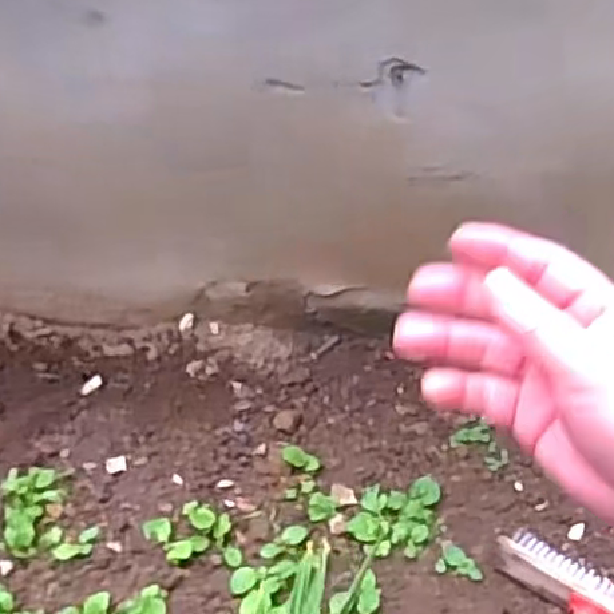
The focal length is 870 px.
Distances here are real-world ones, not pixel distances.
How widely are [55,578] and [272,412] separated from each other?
44.2 cm

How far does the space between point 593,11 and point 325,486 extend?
2.800 feet

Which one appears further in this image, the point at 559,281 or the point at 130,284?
the point at 130,284

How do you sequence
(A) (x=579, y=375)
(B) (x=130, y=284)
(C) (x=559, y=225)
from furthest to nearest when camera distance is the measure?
(B) (x=130, y=284)
(C) (x=559, y=225)
(A) (x=579, y=375)

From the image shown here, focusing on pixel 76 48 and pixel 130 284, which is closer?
pixel 76 48

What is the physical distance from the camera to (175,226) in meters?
1.600

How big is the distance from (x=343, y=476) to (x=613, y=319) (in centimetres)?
122.4

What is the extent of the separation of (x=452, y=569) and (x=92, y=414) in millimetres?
676

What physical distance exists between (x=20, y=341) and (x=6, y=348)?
0.095 feet

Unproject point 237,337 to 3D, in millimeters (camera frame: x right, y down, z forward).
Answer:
(-125, 61, 1687)

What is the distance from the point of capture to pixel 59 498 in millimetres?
1402

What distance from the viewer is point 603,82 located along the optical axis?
1.256m

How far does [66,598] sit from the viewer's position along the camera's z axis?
1.320 metres

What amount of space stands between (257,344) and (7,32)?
26.04 inches

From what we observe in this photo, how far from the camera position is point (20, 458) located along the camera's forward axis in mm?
1499

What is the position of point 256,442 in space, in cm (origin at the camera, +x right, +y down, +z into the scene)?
(-8.4, 23.7, 152.9)

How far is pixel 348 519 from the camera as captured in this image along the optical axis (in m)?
1.416

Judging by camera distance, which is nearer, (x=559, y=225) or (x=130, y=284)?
(x=559, y=225)

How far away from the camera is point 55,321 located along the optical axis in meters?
1.751

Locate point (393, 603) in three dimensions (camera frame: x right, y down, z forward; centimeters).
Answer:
(13.9, 47.5, 135.7)

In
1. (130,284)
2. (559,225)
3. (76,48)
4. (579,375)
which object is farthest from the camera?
(130,284)

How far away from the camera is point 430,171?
142.8cm

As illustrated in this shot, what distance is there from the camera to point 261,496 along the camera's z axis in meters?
1.452
